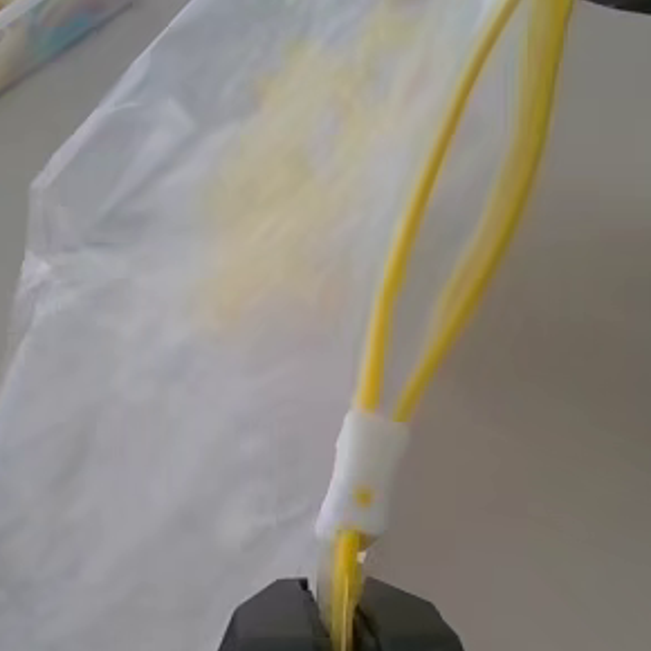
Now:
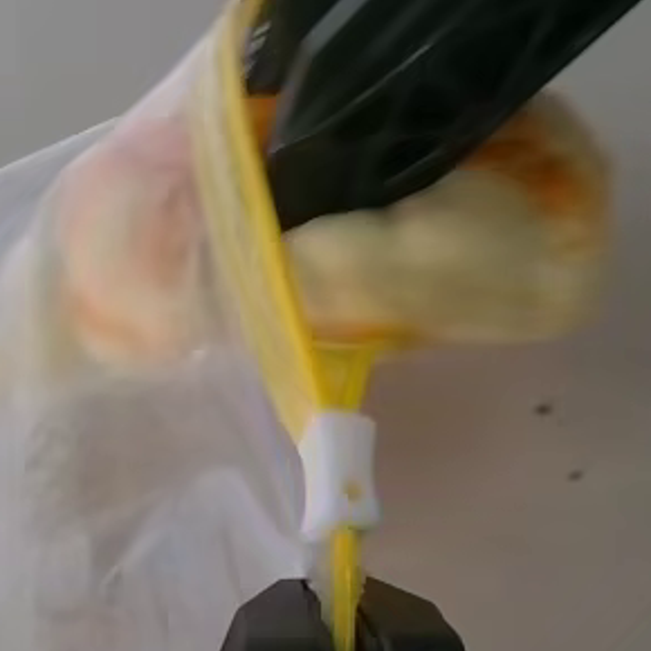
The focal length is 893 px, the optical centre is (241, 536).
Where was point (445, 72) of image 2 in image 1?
out of view
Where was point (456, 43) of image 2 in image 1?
moved
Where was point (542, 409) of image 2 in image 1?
out of view
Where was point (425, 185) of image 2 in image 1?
out of view
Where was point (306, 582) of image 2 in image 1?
on the gripper
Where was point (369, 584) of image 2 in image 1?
on the gripper
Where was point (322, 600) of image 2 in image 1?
on the gripper
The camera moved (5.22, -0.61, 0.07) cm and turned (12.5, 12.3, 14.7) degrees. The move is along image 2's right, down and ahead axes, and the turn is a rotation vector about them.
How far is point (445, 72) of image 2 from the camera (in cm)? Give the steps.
Match in image 1: out of view, so can't triangulate
Estimated depth: about 11.0 cm
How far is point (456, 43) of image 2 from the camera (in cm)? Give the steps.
Match in image 1: it moved, so can't triangulate
Estimated depth: about 10.8 cm
